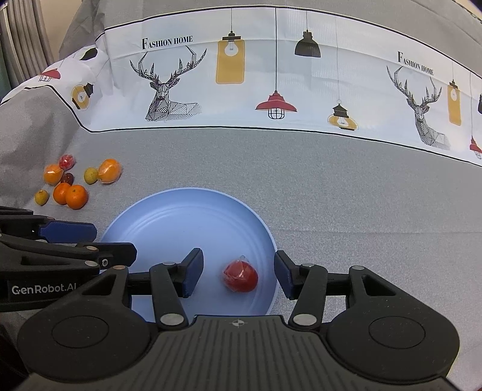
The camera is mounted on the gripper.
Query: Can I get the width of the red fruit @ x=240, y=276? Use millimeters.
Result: 30 millimeters, roughly.
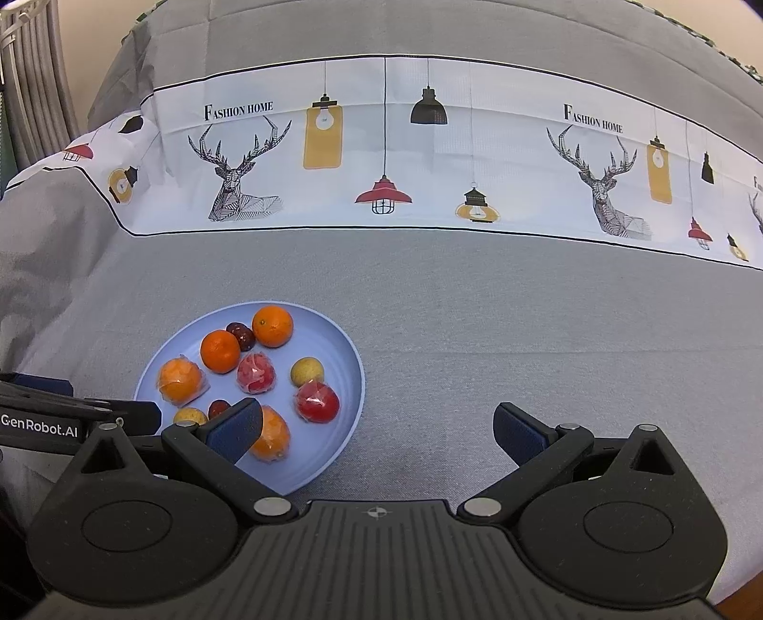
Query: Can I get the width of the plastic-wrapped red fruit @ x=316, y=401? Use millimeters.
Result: 34 millimeters, roughly.
